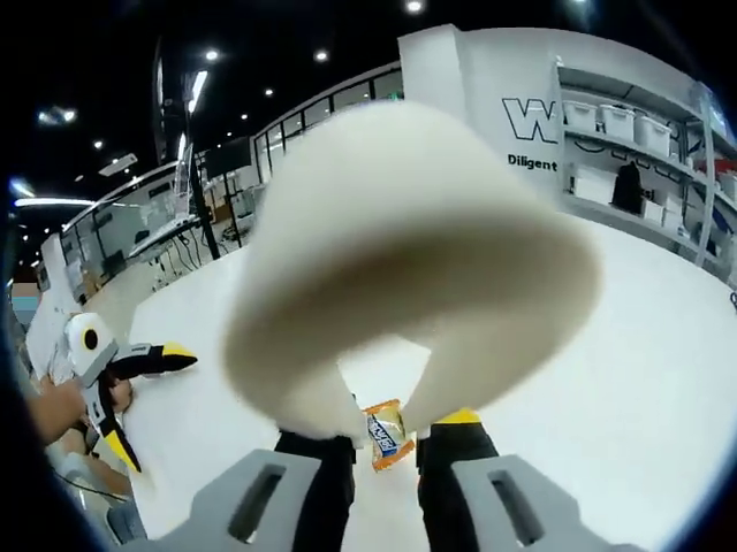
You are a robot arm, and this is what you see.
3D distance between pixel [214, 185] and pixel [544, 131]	483.2 cm
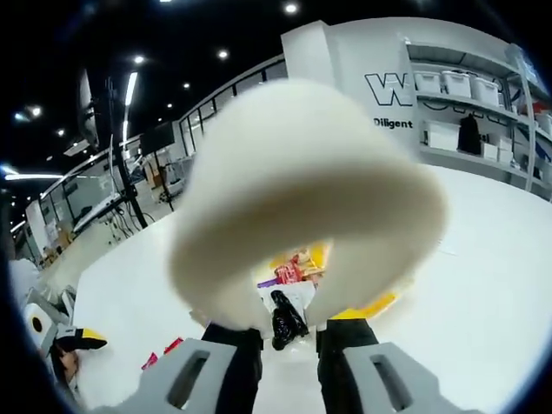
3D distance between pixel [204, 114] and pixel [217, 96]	80.2 cm
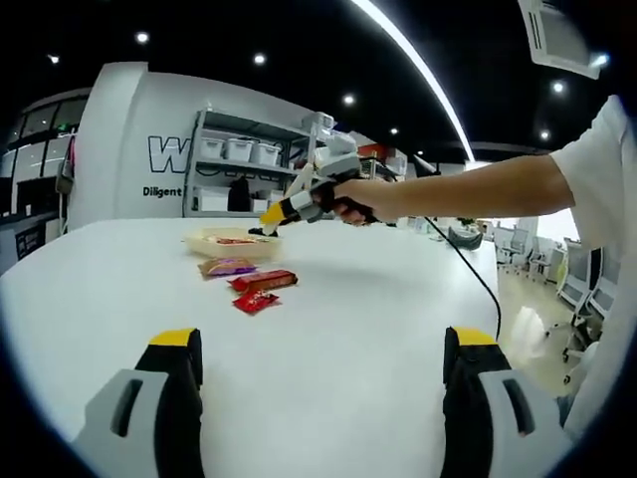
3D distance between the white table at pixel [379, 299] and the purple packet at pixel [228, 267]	21.1 cm
